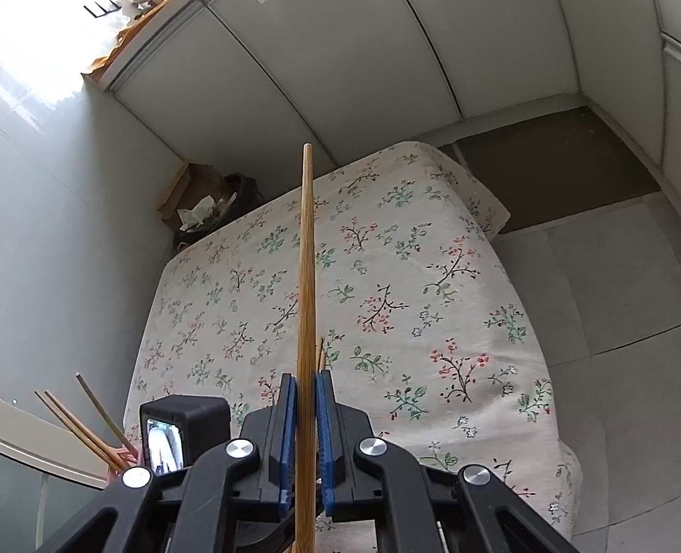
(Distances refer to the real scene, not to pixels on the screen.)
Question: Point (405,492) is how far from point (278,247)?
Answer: roughly 17.9 inches

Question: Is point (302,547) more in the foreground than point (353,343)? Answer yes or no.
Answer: yes

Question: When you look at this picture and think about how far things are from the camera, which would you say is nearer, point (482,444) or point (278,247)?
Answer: point (482,444)

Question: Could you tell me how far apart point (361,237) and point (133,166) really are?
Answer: roughly 28.8 inches

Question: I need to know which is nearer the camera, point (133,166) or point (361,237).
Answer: point (361,237)

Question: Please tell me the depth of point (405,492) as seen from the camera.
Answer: roughly 2.3 inches

